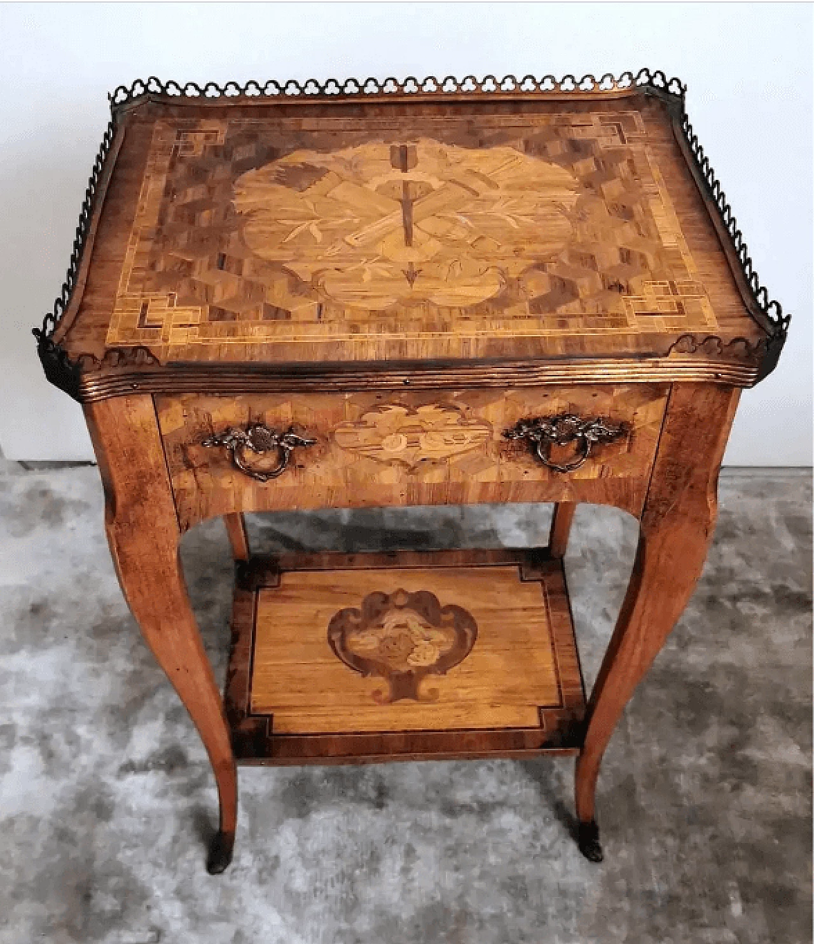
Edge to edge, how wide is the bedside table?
51.4 centimetres
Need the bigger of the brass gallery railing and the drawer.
The brass gallery railing
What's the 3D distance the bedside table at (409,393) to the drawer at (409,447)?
4.8 centimetres
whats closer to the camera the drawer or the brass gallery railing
The drawer
